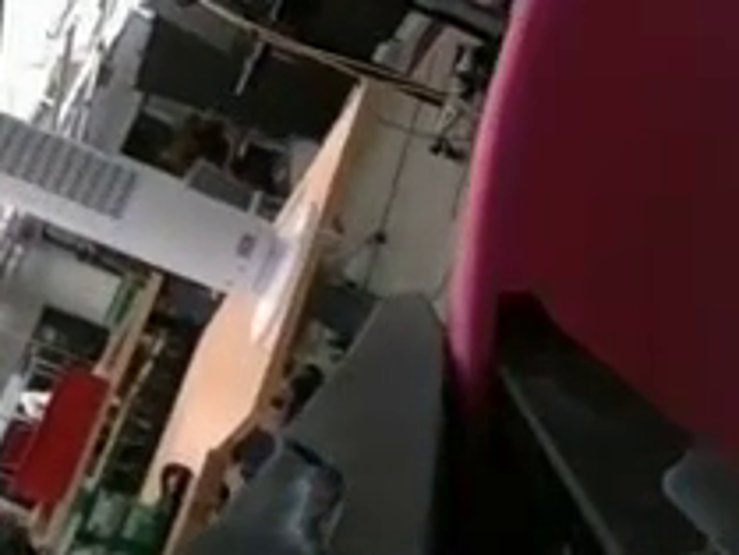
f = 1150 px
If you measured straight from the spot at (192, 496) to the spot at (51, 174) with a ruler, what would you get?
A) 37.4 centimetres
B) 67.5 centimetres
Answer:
B
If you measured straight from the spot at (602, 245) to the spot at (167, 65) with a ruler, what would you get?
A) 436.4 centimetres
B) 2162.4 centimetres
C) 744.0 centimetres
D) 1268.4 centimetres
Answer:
A
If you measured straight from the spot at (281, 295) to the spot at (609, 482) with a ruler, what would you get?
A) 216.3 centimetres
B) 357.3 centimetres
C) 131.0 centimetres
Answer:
A
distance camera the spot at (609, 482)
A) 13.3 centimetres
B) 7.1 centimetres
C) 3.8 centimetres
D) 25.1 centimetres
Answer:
B
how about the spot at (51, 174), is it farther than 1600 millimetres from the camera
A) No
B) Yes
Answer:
B
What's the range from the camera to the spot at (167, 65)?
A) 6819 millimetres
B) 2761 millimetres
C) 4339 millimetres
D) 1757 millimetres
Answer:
C
